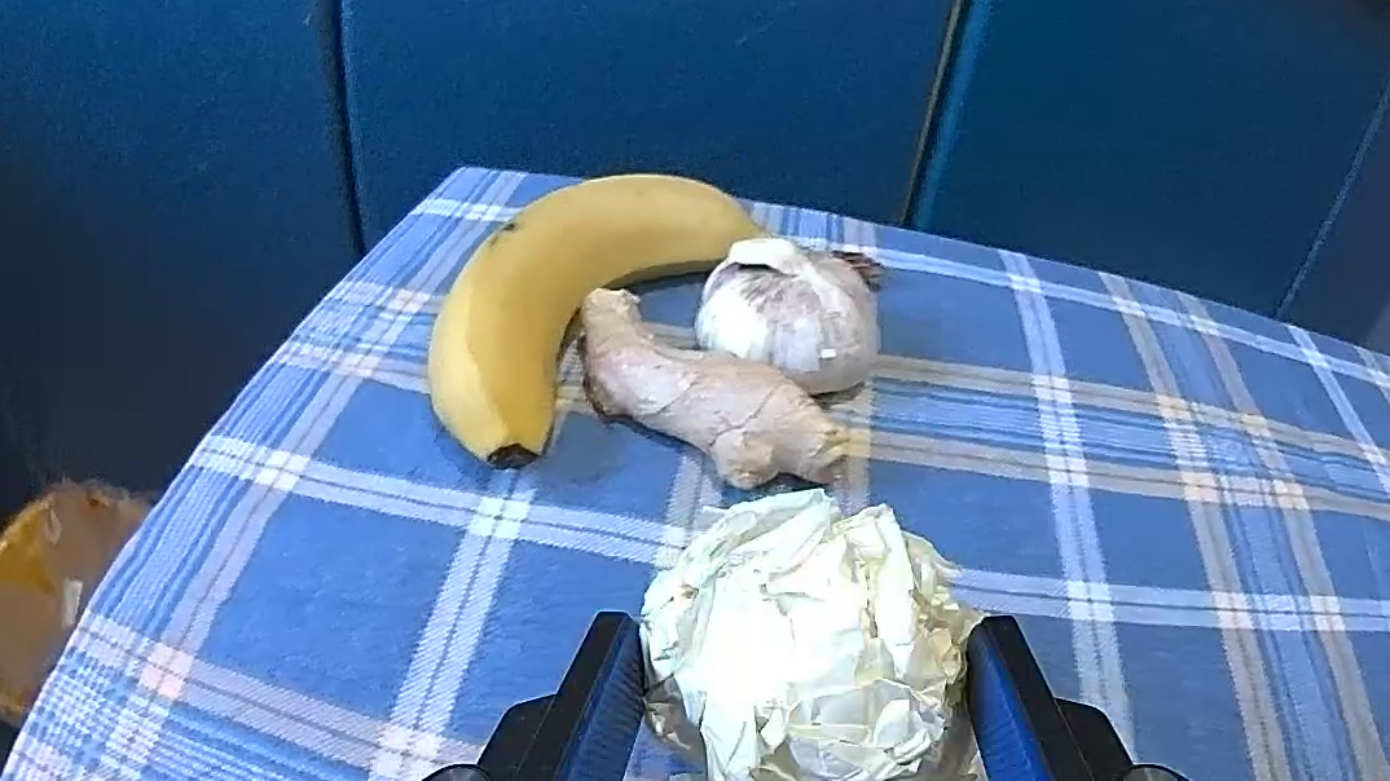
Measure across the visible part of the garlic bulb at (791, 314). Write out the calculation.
True size ≈ 5.3 cm
Opposite edges: (701, 293), (878, 334)
Apparent size = sqrt((878 - 701)^2 + (334 - 293)^2) = 182 px
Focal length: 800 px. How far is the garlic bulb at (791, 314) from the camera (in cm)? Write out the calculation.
Depth = focal length * true size / apparent size = 800 * 5.3 / 182 = 23.3 cm
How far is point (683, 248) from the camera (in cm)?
26.2
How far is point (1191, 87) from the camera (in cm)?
52.9
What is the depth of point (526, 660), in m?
0.161
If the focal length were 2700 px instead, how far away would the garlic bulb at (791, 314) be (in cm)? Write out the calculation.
Depth = focal length * true size / apparent size = 2700 * 5.3 / 182 = 78.6 cm
